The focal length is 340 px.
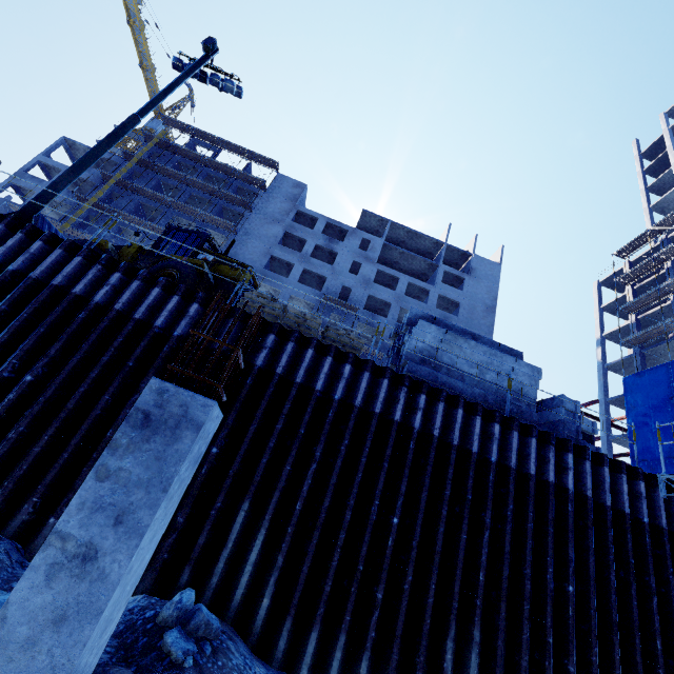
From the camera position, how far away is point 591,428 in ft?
31.6

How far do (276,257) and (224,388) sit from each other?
3699cm

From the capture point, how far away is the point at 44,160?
37906 mm

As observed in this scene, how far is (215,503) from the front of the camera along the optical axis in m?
6.50

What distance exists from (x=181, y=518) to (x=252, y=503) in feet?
4.21

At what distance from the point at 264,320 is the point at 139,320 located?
2.84m

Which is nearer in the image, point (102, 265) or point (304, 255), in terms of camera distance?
point (102, 265)

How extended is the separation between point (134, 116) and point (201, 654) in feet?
48.1

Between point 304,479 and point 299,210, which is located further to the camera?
point 299,210

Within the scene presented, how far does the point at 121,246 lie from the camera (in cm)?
1314

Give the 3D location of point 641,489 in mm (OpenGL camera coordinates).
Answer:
(7626, -3807, -8430)

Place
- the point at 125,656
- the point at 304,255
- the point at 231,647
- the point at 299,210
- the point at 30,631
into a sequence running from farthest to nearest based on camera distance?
the point at 299,210
the point at 304,255
the point at 231,647
the point at 125,656
the point at 30,631

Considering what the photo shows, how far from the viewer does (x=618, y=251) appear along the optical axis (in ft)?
124

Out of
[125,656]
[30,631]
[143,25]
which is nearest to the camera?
[30,631]

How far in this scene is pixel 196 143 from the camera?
43875 millimetres

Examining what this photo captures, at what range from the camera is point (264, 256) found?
38.2m

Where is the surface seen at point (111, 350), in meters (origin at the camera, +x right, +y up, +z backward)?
(-4.92, -0.29, -7.34)

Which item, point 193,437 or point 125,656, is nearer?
point 193,437

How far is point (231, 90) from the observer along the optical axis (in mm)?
14578

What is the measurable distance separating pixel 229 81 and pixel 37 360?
43.6 feet

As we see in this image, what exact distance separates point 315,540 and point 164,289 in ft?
21.7

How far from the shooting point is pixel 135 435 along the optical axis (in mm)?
2783

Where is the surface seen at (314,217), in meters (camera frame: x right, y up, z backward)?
(-2.86, 15.09, -42.53)
